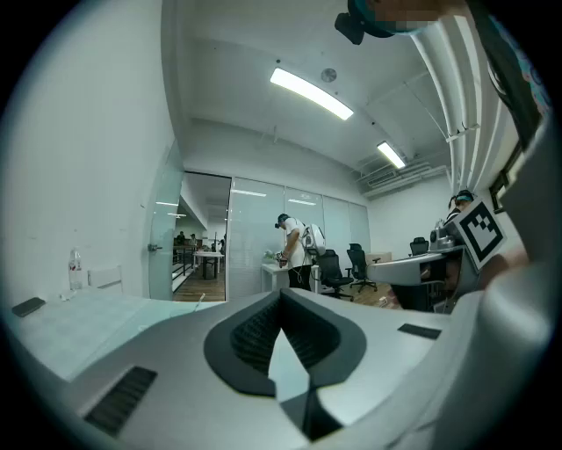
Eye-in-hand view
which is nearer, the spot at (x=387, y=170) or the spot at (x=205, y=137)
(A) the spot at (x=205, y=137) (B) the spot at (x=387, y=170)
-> A
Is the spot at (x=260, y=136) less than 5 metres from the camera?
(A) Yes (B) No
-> A
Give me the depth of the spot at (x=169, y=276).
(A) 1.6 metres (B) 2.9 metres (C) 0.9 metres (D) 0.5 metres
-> A
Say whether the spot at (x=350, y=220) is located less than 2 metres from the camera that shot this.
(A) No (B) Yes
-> A
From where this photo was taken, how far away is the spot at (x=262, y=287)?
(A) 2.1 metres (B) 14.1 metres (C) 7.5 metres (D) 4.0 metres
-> A
